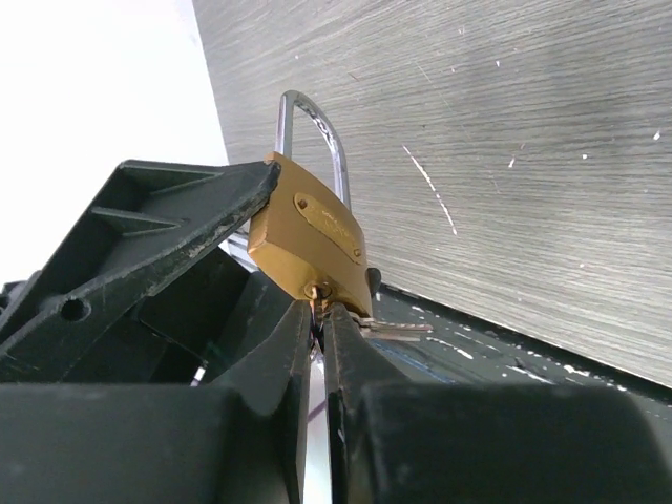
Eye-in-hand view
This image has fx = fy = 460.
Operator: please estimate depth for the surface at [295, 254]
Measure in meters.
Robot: 0.140 m
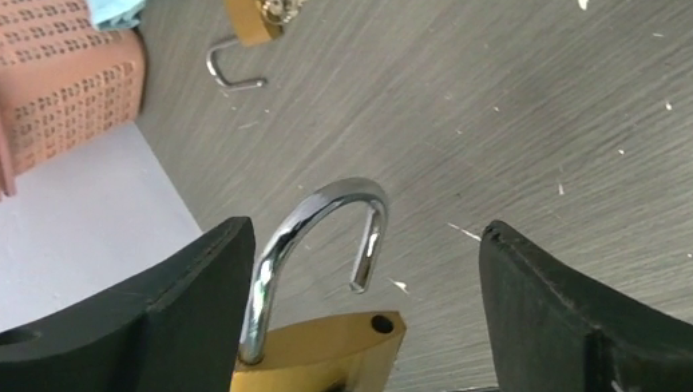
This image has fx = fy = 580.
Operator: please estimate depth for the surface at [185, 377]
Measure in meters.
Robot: 0.101 m
